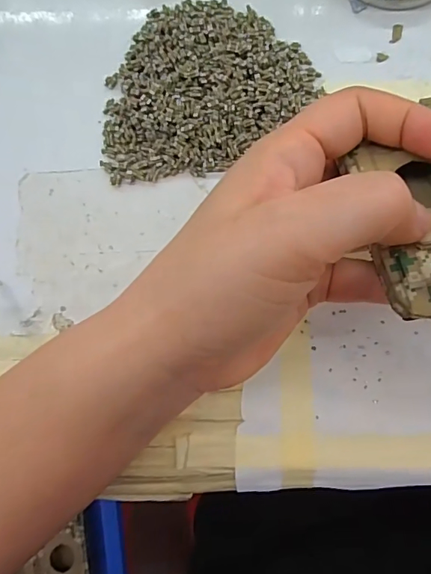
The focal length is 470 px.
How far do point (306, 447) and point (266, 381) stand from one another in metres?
0.04

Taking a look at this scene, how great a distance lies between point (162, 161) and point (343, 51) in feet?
0.38

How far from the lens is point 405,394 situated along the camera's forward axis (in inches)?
8.38

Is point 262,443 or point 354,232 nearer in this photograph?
point 354,232

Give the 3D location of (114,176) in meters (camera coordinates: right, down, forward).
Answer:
(-0.051, -0.057, 0.246)

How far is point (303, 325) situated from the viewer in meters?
0.22

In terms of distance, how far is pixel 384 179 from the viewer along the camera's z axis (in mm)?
124

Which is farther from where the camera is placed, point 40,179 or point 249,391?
point 40,179

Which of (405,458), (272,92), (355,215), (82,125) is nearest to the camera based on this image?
(355,215)

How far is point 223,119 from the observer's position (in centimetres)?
23.4

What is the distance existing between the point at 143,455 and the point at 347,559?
285 millimetres

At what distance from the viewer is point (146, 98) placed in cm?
24.3

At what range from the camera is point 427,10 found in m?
0.24

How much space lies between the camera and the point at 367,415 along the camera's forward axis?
0.21 m

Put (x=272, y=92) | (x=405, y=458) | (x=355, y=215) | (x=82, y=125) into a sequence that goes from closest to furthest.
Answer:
1. (x=355, y=215)
2. (x=405, y=458)
3. (x=272, y=92)
4. (x=82, y=125)

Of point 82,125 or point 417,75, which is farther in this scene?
point 82,125

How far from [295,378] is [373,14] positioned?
0.20 metres

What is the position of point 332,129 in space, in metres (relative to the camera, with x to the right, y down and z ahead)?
(0.042, -0.056, 0.160)

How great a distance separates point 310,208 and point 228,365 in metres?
0.06

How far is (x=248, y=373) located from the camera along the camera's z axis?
0.550ft

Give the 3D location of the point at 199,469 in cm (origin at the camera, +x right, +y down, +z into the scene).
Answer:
(-0.6, 8.4, 21.8)

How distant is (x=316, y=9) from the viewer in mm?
248

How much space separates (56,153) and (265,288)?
7.17 inches
